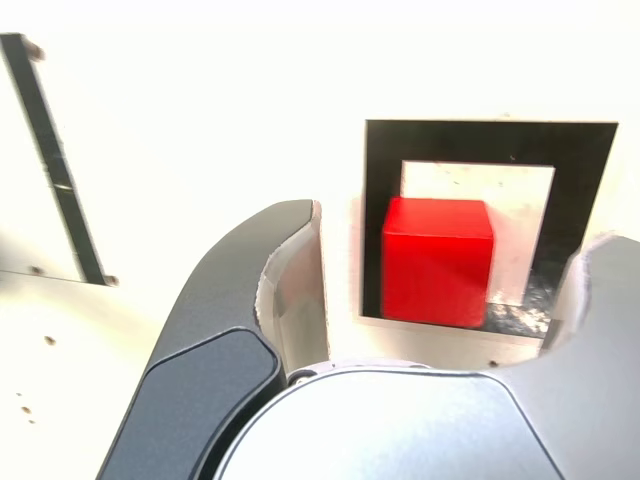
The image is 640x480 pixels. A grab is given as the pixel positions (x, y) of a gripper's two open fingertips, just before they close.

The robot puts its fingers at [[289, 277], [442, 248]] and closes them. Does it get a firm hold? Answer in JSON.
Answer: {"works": false, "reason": "finger_hits_object"}

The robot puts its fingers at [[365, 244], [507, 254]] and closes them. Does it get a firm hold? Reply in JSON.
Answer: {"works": true}

